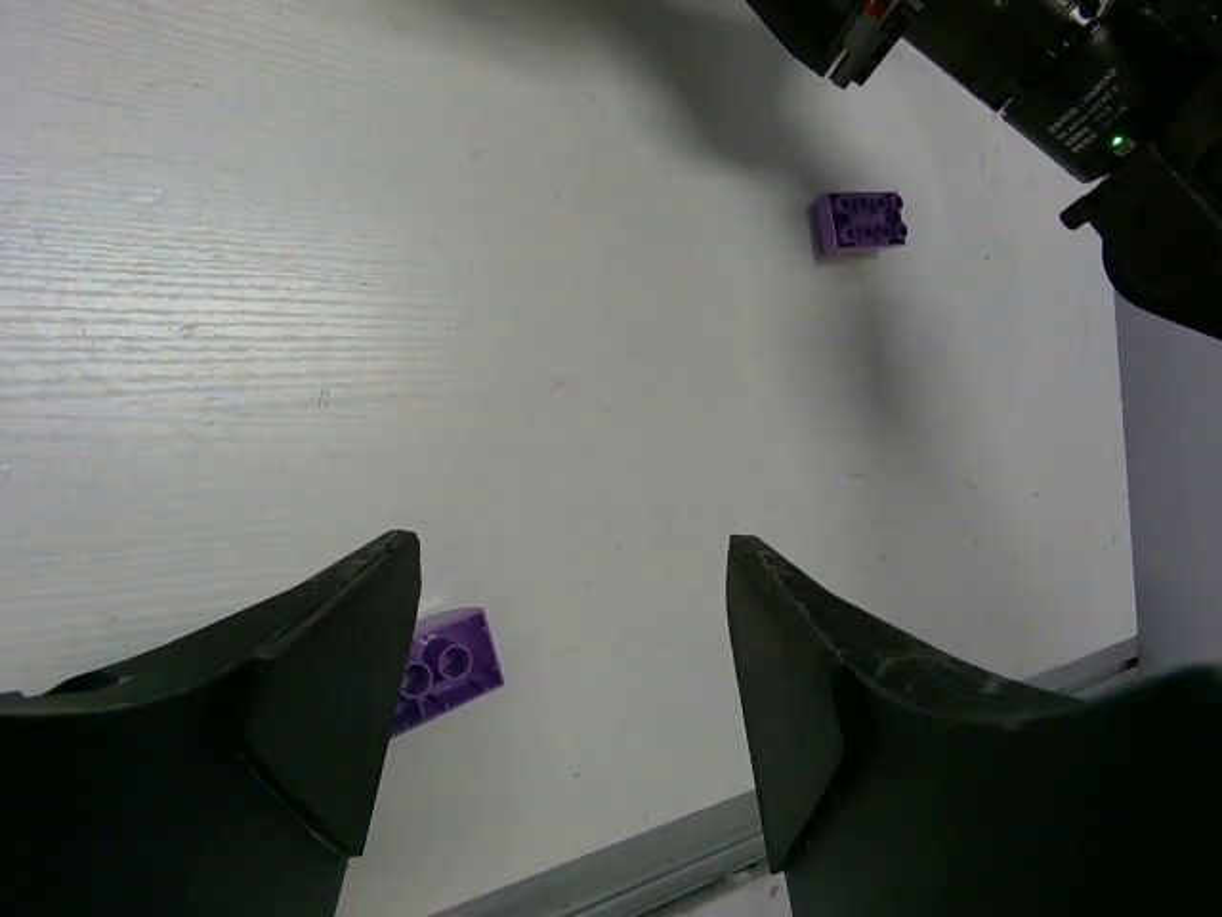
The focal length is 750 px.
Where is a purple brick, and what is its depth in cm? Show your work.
Position in the image: (863, 220)
Edges: (857, 193), (865, 250)
Apparent size = sqrt((865 - 857)^2 + (250 - 193)^2) = 58 px
Actual size: about 3.1 cm
Depth = focal length * actual size / apparent size = 750 * 3.1 / 58 = 40.1 cm
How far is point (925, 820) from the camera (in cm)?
5.9
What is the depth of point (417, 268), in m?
0.296
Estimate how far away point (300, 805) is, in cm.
9.2
